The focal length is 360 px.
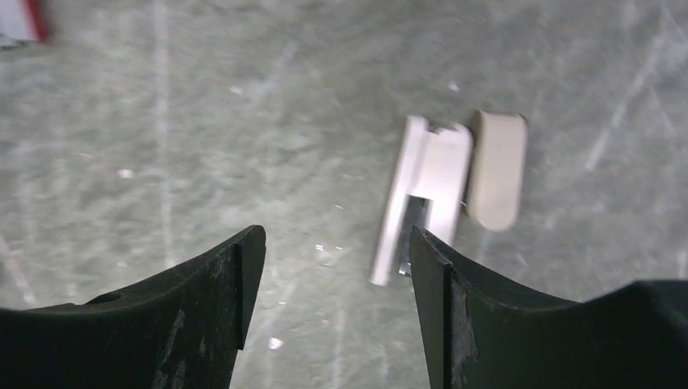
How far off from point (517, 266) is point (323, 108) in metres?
0.16

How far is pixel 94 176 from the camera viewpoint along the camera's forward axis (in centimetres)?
24.8

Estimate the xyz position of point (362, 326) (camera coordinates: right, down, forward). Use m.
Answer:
(0.013, 0.095, 0.256)

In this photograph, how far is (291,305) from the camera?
0.843ft

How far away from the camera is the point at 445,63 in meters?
0.21

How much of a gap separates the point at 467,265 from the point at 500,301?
1.16 inches

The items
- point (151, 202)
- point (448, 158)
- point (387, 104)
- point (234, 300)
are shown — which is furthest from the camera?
point (151, 202)

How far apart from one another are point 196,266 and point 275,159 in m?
0.14

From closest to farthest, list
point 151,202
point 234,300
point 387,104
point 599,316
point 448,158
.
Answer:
1. point 599,316
2. point 234,300
3. point 448,158
4. point 387,104
5. point 151,202

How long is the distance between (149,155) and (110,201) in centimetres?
4.6

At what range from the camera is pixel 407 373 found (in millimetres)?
262

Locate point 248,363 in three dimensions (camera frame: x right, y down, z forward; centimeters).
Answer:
(-7.3, 12.9, 27.2)

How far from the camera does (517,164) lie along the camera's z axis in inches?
7.74

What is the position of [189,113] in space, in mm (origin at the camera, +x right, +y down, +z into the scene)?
(-100, -52, 232)

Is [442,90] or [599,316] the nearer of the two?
[599,316]

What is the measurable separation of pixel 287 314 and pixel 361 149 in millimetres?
131

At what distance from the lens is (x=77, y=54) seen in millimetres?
229

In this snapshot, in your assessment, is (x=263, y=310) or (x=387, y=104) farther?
(x=263, y=310)

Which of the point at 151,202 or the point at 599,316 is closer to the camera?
the point at 599,316

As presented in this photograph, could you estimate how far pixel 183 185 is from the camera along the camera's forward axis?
243 mm

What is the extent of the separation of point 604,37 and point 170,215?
29.4cm

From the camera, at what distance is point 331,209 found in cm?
23.8

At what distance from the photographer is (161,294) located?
0.08 meters
